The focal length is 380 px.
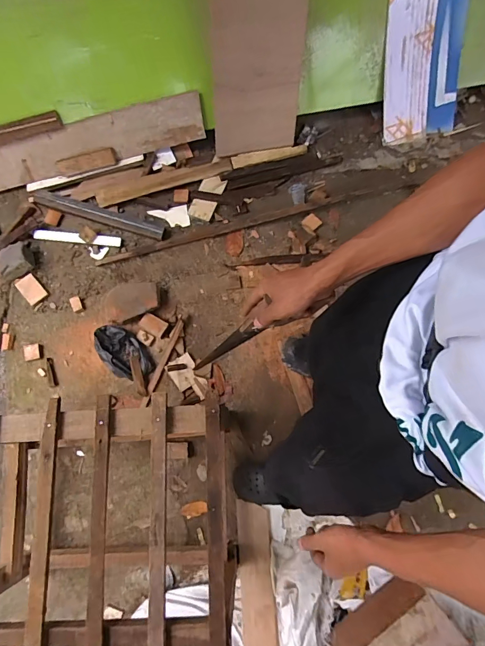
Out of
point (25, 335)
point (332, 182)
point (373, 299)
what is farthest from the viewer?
point (332, 182)

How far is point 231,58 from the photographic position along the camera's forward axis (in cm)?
143.3

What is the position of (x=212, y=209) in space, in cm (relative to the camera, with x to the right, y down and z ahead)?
(-12.7, -45.4, 152.8)

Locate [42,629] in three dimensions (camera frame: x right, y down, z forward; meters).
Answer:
(-0.399, 0.608, 0.732)

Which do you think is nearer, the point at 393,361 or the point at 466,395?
the point at 466,395

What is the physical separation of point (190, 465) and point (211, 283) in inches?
26.26

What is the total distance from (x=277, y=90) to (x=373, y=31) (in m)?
0.442

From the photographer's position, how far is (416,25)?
1.545 metres

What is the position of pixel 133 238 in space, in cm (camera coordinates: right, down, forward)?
(-43.6, -33.3, 149.5)

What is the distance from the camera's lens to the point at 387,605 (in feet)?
3.905

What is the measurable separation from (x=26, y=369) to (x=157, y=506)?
2.941 feet

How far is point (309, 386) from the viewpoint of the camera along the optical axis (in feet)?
4.402

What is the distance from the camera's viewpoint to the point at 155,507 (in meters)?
0.771

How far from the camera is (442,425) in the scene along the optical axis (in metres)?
0.338

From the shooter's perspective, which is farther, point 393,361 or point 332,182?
point 332,182

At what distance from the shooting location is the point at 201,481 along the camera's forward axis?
51.56 inches

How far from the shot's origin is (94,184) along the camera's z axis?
4.978ft

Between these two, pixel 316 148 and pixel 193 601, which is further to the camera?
pixel 316 148

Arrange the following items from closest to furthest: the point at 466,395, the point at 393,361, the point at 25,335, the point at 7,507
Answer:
1. the point at 466,395
2. the point at 393,361
3. the point at 7,507
4. the point at 25,335

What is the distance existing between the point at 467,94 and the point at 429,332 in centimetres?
182.6

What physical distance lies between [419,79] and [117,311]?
1.550 m

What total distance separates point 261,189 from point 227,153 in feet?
0.670

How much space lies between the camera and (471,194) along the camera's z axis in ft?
1.369
